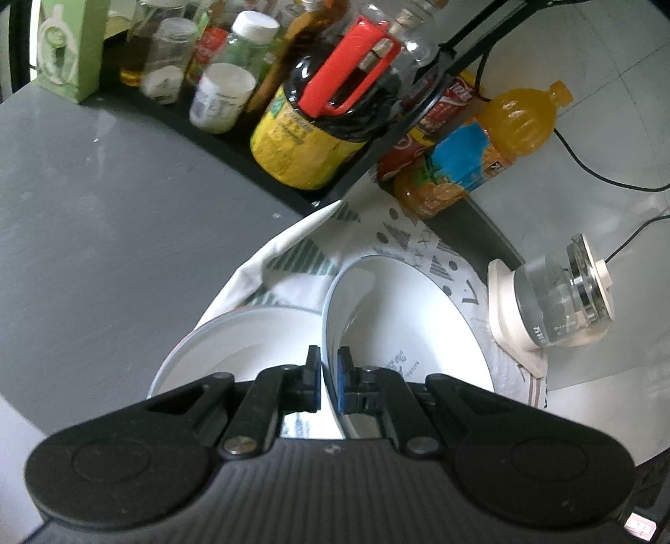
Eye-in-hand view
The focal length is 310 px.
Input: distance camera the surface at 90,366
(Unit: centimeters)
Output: ~17.0 cm
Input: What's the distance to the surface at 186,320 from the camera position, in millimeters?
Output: ~224 mm
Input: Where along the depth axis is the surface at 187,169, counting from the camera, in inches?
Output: ~10.5 in
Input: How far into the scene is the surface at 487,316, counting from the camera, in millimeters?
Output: ~441 mm
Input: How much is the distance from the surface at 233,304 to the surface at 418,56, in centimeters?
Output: ~25.8 cm
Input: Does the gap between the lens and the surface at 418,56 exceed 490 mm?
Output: no
